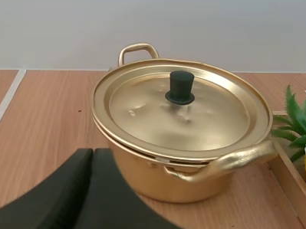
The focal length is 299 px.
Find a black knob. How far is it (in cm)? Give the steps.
Position in the image: (181, 88)
Edges: (179, 70), (179, 104)
Apparent span = 104 - 70 = 34 px
Real span ≈ 3.2 cm
Depth = focal length · real span / apparent span = 299 · 3.2 / 34 = 28.1 cm
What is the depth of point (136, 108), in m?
0.279
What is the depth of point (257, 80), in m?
0.484
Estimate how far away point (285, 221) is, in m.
0.260
